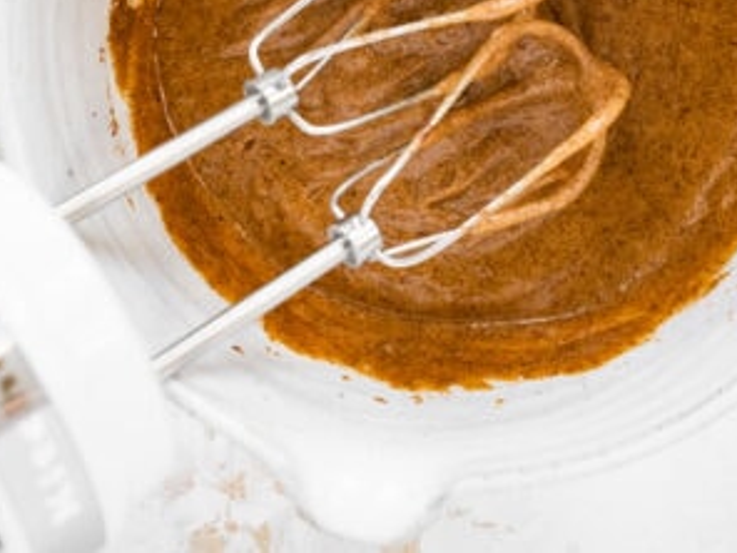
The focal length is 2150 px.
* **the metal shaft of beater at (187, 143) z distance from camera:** 50.9 cm
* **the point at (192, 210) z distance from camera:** 62.3 cm
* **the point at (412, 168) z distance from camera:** 62.2 cm
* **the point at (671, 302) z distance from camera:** 61.6 cm
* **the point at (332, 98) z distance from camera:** 61.5 cm
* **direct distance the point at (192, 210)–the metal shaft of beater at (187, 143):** 11.7 cm
